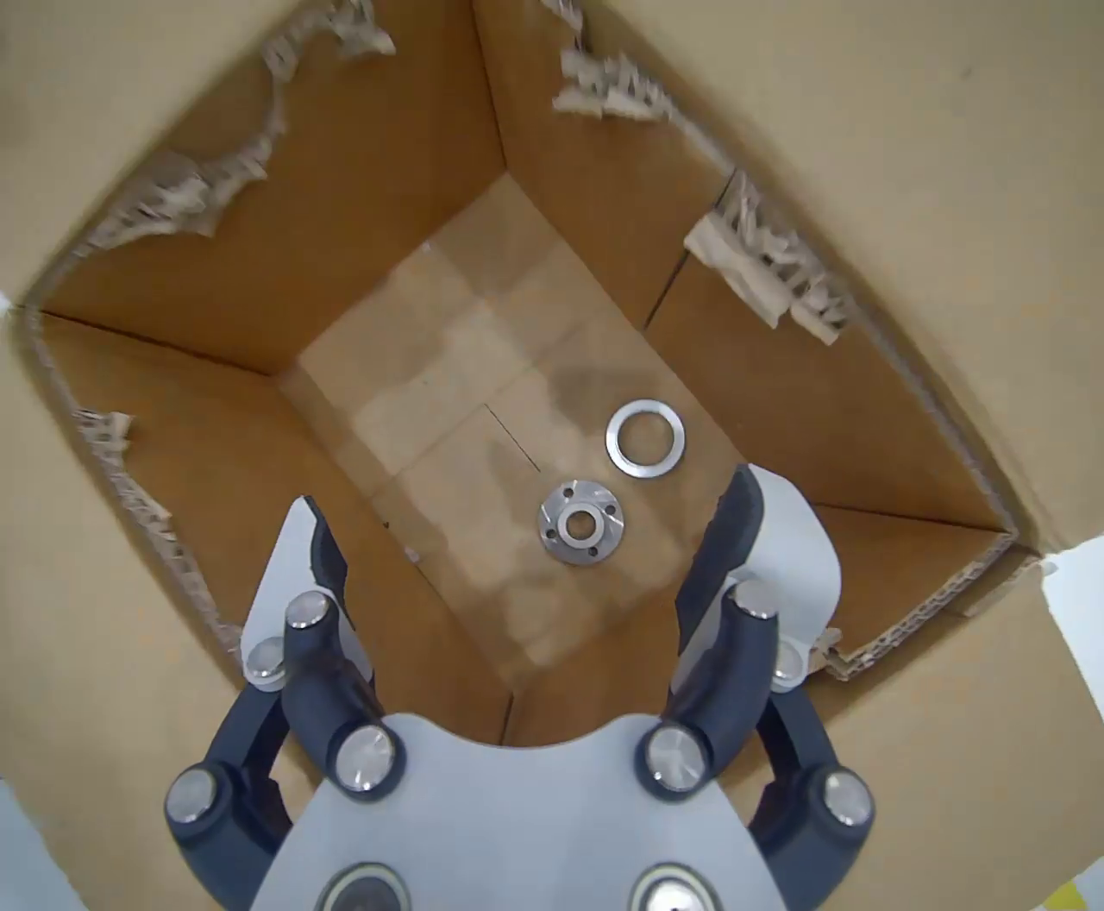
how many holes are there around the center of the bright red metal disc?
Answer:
the metal disc is silver, not red, and it has four small holes around its center.
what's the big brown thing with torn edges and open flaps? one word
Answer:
box
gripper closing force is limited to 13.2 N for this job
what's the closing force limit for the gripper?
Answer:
the closing force limit is 13.2 N.
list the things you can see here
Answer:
cardboard box, metal ring, metal disc with holes, gripper
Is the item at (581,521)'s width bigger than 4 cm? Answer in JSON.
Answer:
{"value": true}
